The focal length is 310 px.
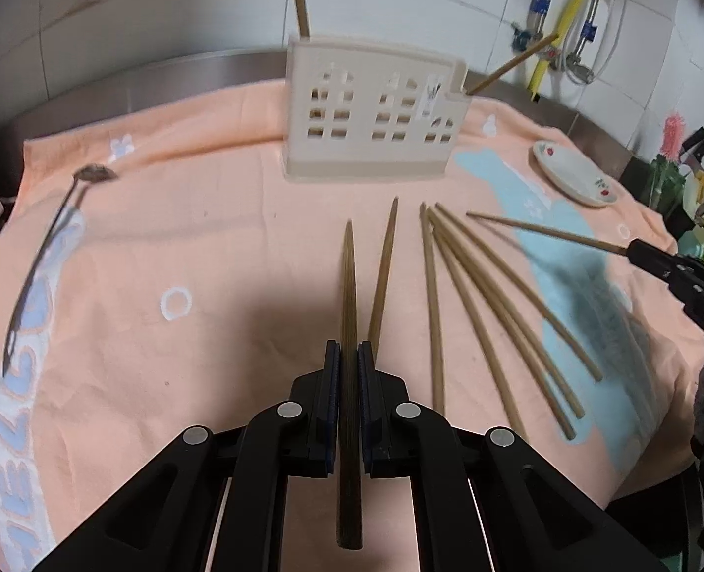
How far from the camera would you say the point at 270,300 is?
20.0cm

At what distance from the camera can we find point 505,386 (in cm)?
18.4

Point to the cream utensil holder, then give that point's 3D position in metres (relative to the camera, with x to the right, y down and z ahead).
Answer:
[371, 117], at (0.018, -0.154, 0.248)

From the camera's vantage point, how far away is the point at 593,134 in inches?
17.75

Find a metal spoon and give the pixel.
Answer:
(49, 231)

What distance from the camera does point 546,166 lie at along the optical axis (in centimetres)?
38.8

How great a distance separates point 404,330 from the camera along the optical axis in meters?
0.203

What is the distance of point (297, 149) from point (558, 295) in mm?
289

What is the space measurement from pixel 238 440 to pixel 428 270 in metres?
0.196

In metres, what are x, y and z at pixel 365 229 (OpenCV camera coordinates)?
(0.012, -0.049, 0.259)

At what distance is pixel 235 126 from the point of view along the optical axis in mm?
294

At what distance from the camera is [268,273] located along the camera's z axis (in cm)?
21.3

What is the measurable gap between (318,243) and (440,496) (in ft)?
0.684

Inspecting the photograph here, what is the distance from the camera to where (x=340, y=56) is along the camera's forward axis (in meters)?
0.194

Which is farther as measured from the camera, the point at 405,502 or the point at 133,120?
the point at 133,120

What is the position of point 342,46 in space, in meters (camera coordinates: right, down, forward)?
(-0.007, -0.188, 0.187)

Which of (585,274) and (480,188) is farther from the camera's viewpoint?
(480,188)

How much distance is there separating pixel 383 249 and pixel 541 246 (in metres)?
0.192

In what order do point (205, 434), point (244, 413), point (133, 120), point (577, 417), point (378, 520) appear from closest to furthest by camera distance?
point (205, 434) < point (378, 520) < point (244, 413) < point (577, 417) < point (133, 120)

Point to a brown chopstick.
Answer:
[349, 280]
